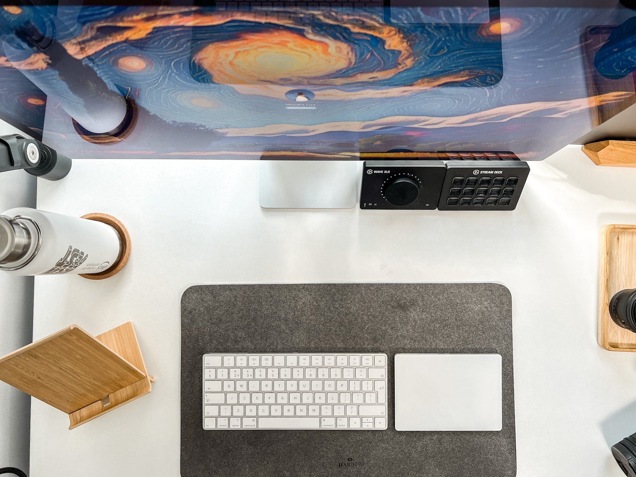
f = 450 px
the white wireless keyboard size along longest axis (millimetres)	282
the white trackpad at 448,391 span across (millimetres)	159
the white wireless keyboard depth value (millimetres)	702
